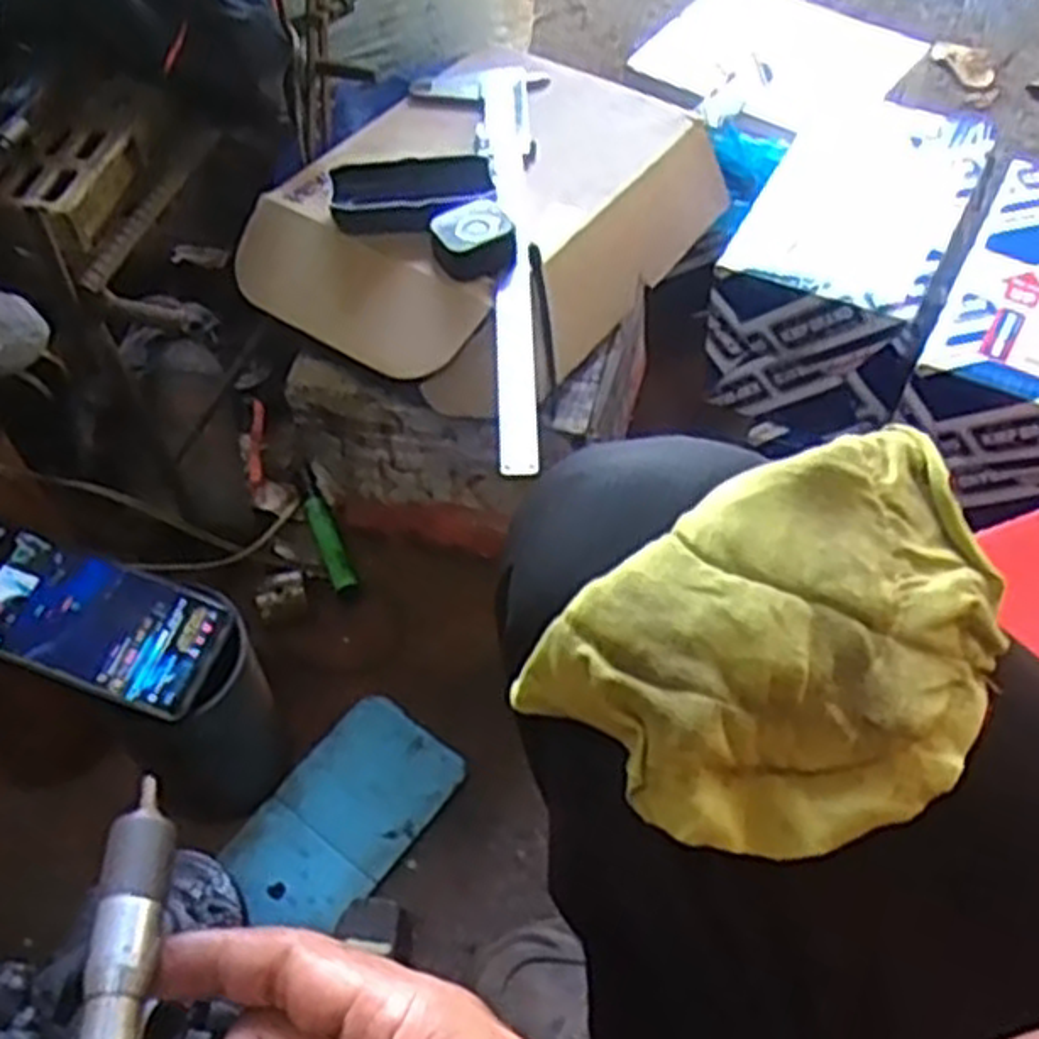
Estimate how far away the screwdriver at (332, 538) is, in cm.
84.6
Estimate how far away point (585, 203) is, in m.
0.729
